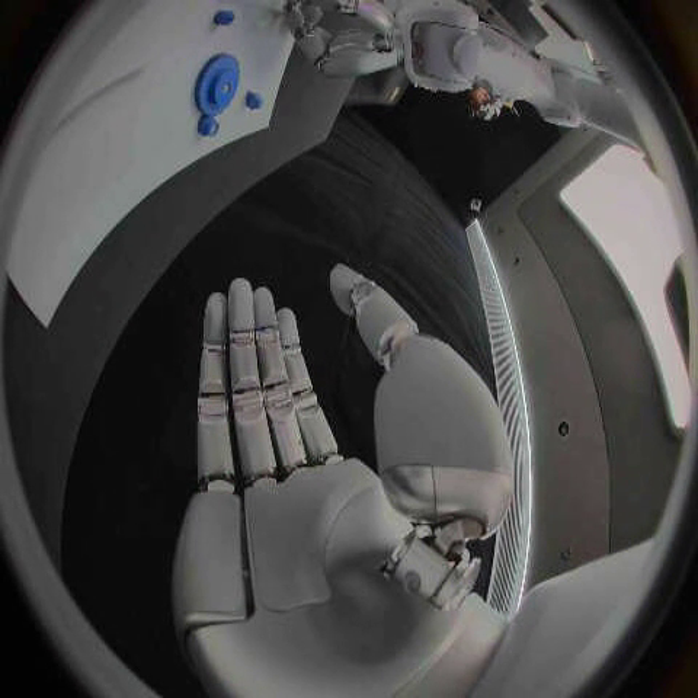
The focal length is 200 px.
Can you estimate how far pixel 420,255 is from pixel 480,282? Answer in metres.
1.19
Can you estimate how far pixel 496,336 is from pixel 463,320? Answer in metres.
0.54
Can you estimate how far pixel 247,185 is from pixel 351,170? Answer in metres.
1.15
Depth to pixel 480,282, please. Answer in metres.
1.87
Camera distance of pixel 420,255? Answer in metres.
1.26
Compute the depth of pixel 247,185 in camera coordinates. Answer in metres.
0.33
